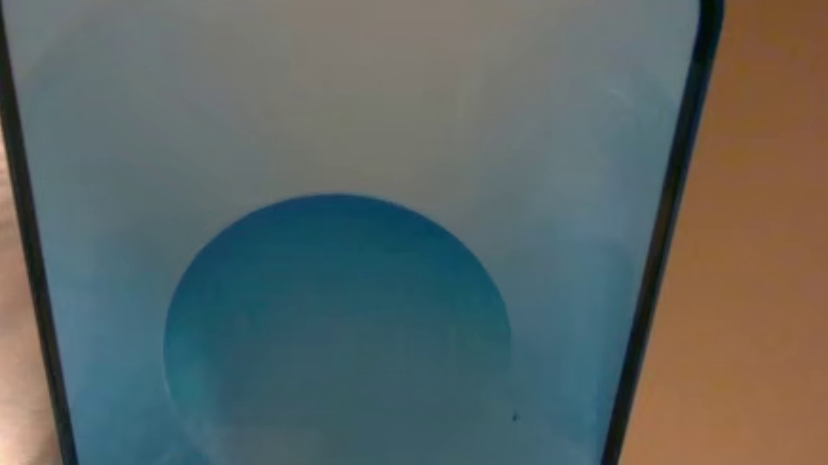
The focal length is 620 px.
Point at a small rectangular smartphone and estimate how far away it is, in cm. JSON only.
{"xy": [346, 158], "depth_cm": 7.2}
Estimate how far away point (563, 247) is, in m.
0.074
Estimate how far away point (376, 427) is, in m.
0.085
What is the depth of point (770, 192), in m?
0.708
